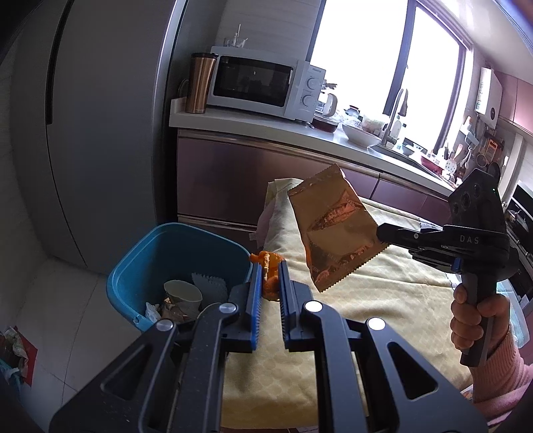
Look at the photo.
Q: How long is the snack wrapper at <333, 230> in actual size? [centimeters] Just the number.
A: 10.5
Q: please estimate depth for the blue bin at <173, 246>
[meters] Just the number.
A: 0.352
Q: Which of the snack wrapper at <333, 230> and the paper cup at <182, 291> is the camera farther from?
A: paper cup
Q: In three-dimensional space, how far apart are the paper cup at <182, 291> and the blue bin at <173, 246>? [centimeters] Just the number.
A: 9.8
